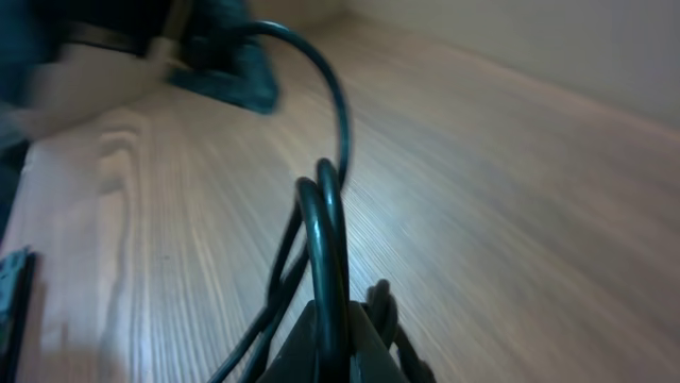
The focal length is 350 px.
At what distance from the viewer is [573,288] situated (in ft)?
0.946

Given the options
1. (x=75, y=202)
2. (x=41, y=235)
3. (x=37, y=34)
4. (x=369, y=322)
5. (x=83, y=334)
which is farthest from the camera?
(x=75, y=202)

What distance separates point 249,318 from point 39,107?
71.4cm

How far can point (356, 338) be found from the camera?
7.0 centimetres

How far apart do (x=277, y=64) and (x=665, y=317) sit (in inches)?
28.07

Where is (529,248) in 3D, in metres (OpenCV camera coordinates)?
(0.183, 0.054, 0.323)

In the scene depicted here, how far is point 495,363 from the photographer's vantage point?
0.263 m

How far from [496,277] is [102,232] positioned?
0.497 meters

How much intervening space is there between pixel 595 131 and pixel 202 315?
1.613 ft

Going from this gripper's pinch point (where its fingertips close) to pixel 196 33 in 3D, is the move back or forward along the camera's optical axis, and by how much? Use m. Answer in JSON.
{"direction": "forward", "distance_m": 0.080}

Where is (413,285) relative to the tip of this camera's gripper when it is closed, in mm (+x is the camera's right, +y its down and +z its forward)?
(73, 54, 227)

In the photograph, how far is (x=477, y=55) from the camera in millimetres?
591

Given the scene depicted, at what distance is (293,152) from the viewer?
19.87 inches

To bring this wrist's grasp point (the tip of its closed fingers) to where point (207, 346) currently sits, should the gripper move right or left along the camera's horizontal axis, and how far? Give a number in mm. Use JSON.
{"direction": "left", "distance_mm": 121}

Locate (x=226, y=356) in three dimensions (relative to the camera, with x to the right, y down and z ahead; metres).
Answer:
(-0.099, 0.151, 0.311)

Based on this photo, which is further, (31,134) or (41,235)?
(31,134)

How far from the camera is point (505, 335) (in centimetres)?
27.4

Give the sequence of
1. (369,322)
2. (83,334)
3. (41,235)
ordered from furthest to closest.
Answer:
(41,235) → (83,334) → (369,322)

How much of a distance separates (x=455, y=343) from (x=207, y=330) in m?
0.229

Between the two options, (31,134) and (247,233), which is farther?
(31,134)

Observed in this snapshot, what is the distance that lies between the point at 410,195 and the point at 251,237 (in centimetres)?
19.3

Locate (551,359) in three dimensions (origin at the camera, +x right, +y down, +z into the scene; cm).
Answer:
(16.2, 12.6, 25.7)

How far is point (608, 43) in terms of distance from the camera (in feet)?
1.334

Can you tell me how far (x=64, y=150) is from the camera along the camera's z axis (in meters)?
0.676

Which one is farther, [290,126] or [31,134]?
[31,134]

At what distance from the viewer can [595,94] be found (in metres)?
0.449

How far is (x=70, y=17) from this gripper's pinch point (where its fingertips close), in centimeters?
17.7
